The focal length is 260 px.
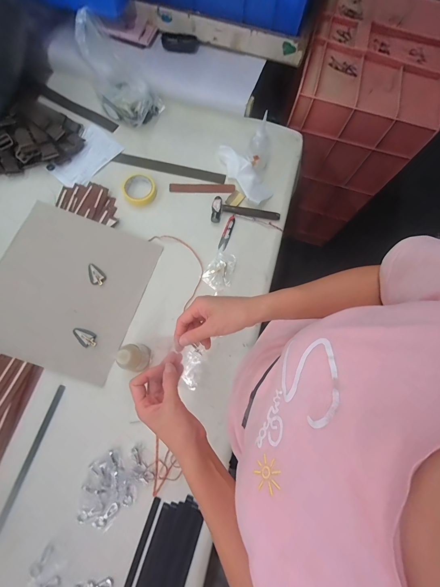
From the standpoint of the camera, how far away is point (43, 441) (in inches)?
23.32

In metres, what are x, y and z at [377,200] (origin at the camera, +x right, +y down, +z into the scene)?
(1.157, -0.686, 1.890)

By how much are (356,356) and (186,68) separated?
3.422ft

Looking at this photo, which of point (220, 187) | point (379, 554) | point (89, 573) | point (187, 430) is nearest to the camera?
point (379, 554)

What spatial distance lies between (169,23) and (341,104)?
60.4 cm

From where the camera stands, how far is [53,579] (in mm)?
525

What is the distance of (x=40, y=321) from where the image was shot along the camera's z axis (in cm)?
63.7

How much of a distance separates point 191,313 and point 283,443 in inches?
8.35

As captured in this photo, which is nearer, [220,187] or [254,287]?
[254,287]

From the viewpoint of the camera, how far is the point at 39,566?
1.728 ft

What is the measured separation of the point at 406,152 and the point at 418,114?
0.378ft

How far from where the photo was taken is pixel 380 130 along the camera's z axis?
0.82 m

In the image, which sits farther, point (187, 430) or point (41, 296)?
point (41, 296)

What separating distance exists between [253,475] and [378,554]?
11.4 centimetres

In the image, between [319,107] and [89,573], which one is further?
[319,107]

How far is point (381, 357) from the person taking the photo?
204 millimetres

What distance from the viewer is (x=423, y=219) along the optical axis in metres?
1.84

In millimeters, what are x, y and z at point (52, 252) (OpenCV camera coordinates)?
(-445, -108, 683)

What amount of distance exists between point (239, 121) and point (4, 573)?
1.27 meters

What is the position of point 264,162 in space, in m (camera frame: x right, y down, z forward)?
(0.131, -0.389, 0.762)

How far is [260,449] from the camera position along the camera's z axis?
0.855 ft

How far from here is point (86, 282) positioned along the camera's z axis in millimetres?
681

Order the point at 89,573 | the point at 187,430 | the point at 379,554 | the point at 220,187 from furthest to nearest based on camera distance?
1. the point at 220,187
2. the point at 89,573
3. the point at 187,430
4. the point at 379,554
